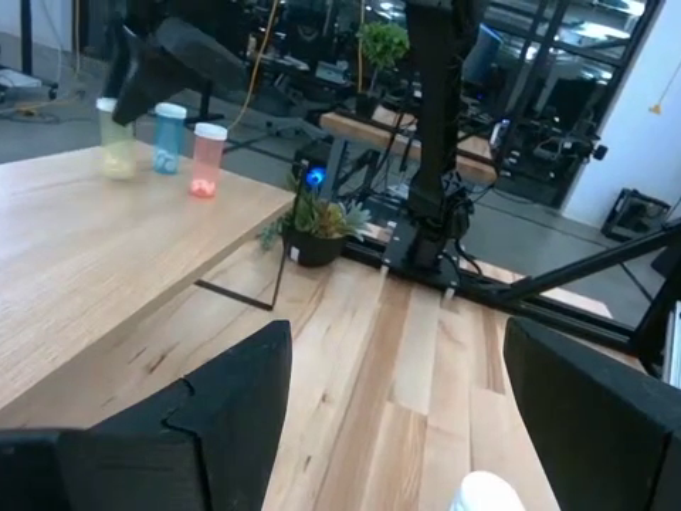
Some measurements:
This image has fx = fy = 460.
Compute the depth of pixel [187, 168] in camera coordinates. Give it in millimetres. 482 mm.
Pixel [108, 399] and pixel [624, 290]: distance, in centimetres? Roughly 333.5 cm in a straight line.
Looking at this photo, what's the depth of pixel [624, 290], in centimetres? Somewhere near 297.5 cm.
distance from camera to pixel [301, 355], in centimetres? 48.8 cm.
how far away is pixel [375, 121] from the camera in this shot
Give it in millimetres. Around 2130 mm.
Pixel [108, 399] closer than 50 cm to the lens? yep
